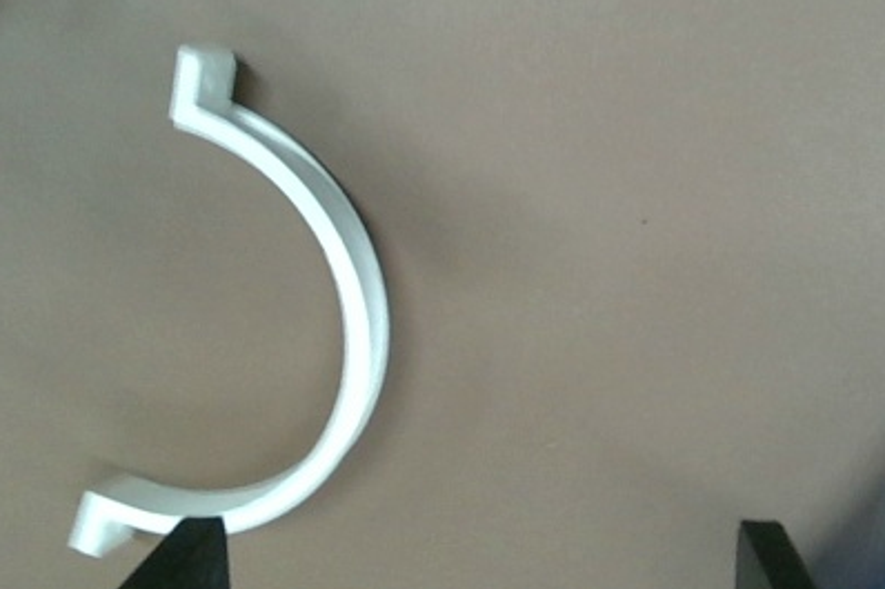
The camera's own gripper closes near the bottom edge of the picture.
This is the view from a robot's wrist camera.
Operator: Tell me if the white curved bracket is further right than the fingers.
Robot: No
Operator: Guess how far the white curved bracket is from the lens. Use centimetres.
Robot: Approximately 32.5 centimetres.
